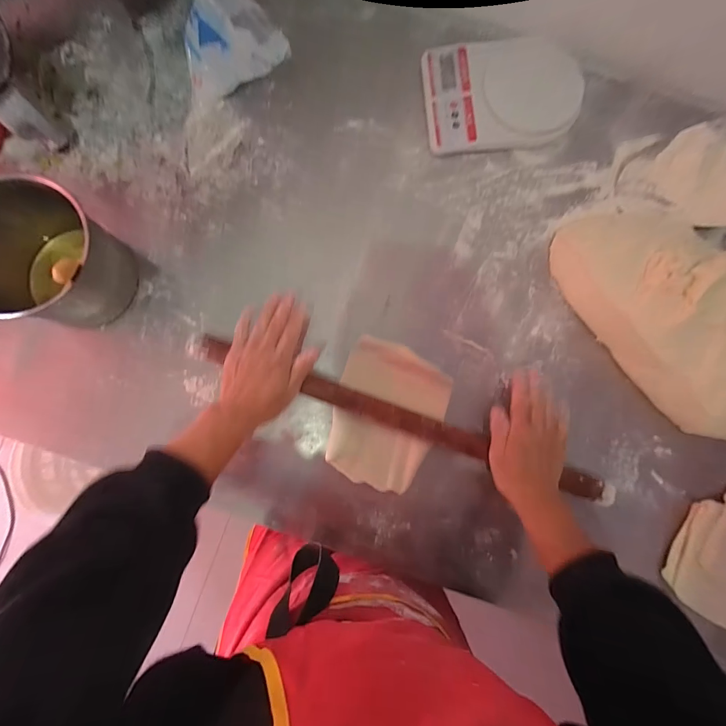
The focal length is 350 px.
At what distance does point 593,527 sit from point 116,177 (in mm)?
819

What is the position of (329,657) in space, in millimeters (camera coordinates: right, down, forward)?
(-22, 194, 229)

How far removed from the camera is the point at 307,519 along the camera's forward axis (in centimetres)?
44.8

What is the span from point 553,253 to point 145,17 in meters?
0.685

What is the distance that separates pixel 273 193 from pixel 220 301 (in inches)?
6.69

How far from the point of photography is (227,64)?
1.521 ft

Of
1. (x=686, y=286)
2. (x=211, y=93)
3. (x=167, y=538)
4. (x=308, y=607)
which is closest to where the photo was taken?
(x=167, y=538)

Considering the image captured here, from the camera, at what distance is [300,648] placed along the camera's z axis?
23.9 centimetres

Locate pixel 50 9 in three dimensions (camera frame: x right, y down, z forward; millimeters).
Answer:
(-447, -506, 497)

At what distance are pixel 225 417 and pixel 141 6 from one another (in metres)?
0.625

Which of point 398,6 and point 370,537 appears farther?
point 398,6

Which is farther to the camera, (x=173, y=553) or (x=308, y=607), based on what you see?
(x=308, y=607)

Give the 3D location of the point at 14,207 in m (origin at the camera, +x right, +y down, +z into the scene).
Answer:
(-0.412, -0.184, 0.410)

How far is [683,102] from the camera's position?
0.493 m

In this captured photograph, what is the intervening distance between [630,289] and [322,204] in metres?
0.424

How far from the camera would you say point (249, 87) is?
1.666ft

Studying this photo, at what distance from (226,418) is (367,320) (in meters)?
0.225

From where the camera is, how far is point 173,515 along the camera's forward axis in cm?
30.7

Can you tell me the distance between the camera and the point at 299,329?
41.9cm

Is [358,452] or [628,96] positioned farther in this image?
[628,96]

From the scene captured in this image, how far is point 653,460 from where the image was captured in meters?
0.482

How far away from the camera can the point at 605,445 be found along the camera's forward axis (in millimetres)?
483

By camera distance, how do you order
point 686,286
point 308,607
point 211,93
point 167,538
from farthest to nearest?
point 211,93 → point 686,286 → point 308,607 → point 167,538
